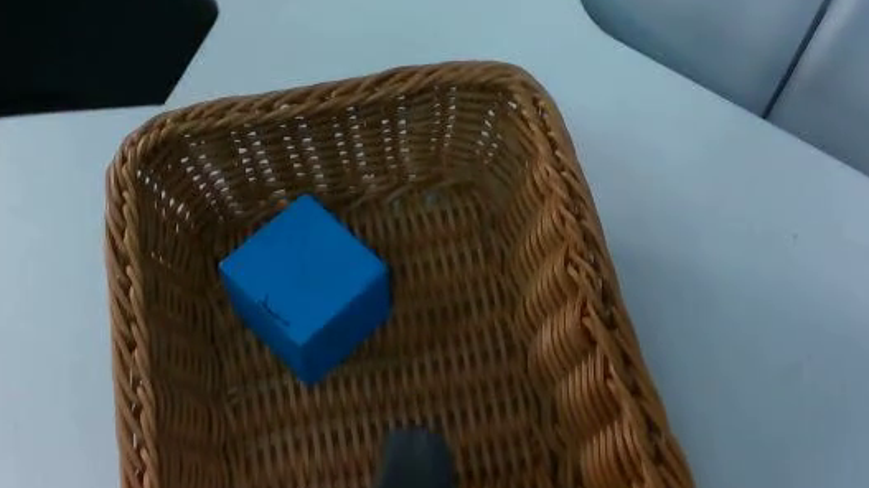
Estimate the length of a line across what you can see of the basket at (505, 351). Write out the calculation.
Actual size ≈ 19.7 cm
Edges: (114, 354), (629, 322)
Size in pixels = sqrt((629 - 114)^2 + (354 - 322)^2) = 516 px
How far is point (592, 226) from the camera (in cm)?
39.8
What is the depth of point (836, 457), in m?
0.415
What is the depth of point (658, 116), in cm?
49.5
